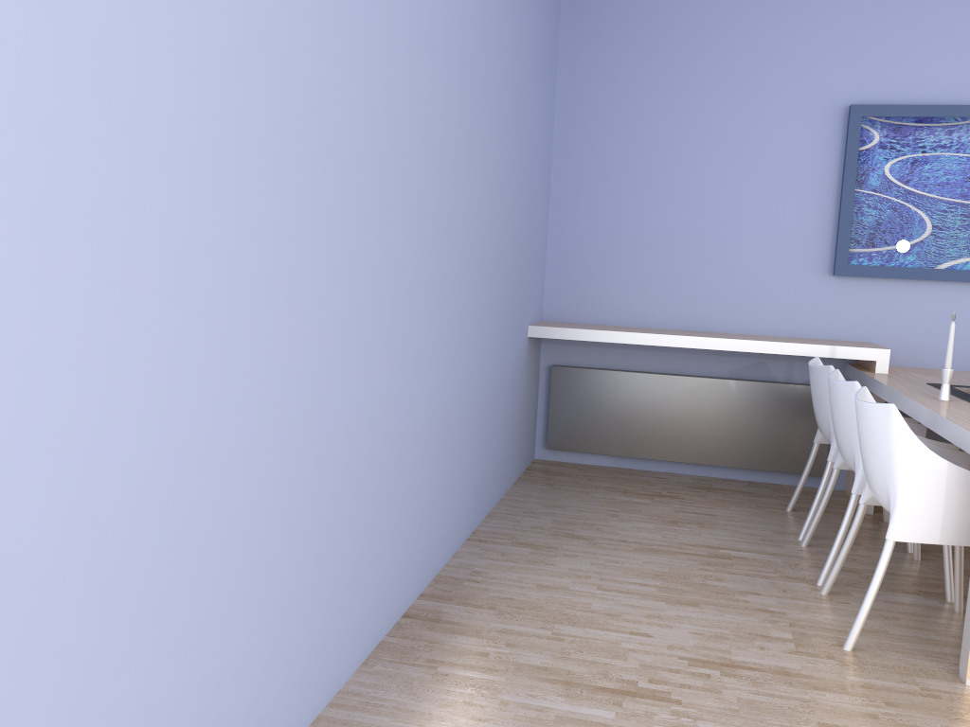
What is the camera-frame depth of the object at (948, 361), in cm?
327.3
